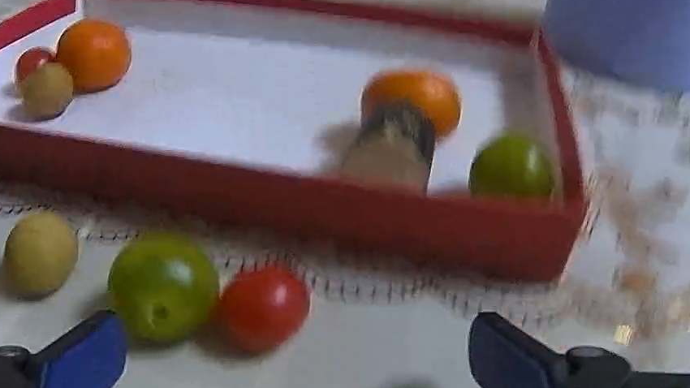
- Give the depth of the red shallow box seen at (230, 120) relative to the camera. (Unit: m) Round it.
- 0.30 meters from the camera.
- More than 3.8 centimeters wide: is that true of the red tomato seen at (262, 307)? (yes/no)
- no
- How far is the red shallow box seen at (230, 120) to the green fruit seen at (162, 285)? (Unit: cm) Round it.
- It comes to 14 centimeters.
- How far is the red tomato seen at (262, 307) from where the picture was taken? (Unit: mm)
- I'd estimate 173 millimeters.
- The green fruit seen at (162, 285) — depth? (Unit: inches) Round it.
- Its depth is about 7 inches.
